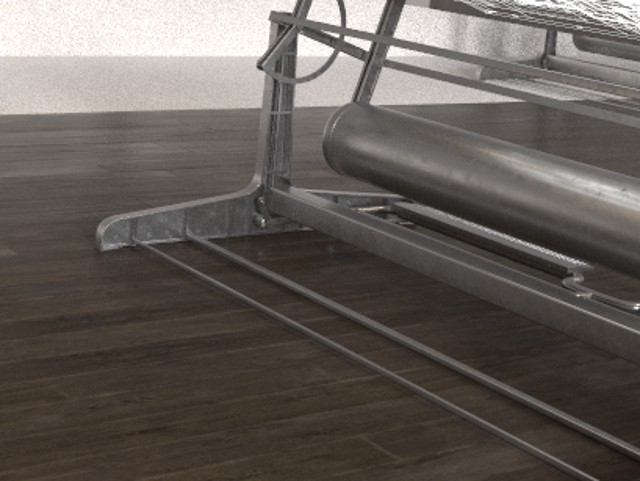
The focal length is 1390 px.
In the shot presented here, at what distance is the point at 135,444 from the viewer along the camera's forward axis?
7.35ft

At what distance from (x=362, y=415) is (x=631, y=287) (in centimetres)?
122

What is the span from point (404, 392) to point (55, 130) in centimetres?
256

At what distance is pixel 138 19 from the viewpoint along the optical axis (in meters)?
6.96

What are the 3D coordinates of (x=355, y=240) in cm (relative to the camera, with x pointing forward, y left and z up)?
(326, -8, 0)

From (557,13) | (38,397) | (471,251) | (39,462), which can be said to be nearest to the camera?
(39,462)

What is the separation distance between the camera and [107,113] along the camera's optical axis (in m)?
5.21

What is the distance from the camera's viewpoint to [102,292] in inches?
119

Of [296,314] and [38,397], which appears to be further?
[296,314]

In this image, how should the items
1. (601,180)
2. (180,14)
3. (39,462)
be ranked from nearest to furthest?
(39,462)
(601,180)
(180,14)

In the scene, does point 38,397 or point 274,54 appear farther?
point 274,54

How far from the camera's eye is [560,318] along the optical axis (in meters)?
2.74

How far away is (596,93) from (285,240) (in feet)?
12.8

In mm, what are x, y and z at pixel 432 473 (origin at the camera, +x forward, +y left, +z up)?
(2225, -177, -365)

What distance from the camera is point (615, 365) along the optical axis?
9.30 feet

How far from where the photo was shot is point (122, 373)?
2.54 metres

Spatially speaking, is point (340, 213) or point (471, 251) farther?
point (471, 251)

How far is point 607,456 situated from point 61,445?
90cm

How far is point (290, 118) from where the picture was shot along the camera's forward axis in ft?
11.7

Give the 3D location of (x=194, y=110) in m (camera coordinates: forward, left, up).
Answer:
(5.45, 0.50, 0.51)

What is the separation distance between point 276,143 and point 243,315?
2.44ft

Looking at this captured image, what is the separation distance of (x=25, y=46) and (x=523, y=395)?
15.2 ft

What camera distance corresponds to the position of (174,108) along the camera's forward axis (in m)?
5.49
